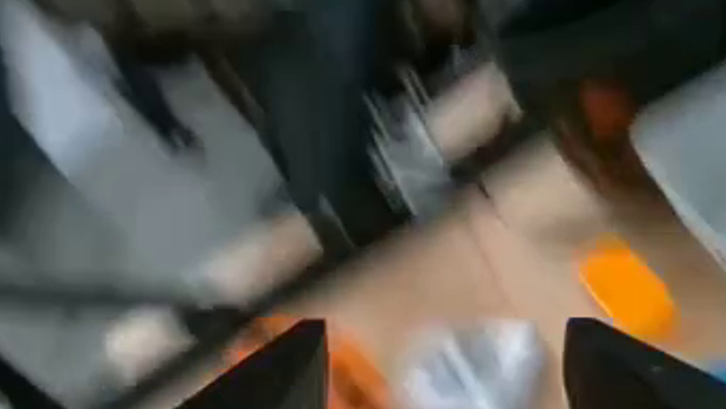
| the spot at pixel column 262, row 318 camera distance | 617 mm |
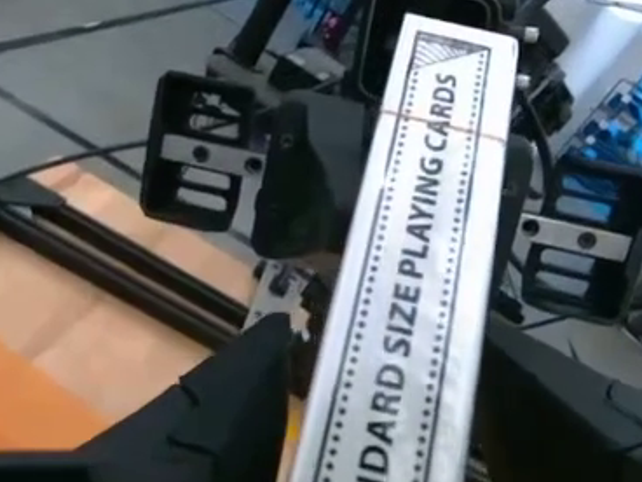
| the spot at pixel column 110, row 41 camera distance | 3314 mm |
